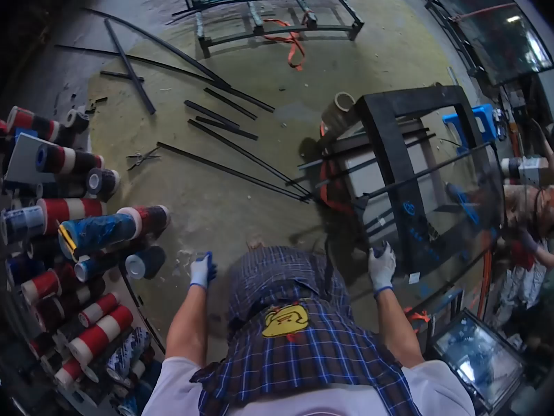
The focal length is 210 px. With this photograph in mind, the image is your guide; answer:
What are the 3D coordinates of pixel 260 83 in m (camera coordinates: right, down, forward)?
(-0.117, -0.859, 1.296)

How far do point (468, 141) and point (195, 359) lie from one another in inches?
55.28

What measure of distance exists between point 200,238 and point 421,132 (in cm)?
164.9

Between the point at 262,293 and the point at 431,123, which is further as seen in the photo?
the point at 431,123

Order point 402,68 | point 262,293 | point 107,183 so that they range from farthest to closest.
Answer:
point 402,68 > point 107,183 > point 262,293

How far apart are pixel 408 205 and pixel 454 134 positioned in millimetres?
1636

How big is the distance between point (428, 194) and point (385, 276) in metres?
0.98

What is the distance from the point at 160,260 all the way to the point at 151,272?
12.8 cm

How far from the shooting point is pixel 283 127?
1.31 m

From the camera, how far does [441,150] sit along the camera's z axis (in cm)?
138.5

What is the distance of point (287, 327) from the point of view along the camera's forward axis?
244mm

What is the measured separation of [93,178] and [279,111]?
4.386ft

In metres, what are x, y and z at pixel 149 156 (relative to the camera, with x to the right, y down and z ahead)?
(-0.868, -0.354, 1.239)

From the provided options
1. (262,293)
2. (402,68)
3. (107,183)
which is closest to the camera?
(262,293)

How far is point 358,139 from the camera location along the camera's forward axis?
40.21 inches

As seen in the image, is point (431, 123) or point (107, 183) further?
point (431, 123)

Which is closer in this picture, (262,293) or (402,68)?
(262,293)

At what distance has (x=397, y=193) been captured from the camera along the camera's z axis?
0.68 metres

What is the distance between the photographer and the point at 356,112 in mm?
729

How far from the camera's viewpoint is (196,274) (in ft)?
1.89

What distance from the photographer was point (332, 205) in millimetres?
1317

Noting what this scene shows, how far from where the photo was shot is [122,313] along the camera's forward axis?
107.3cm

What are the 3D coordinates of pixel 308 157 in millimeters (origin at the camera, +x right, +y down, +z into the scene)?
(197, -321, 1314)
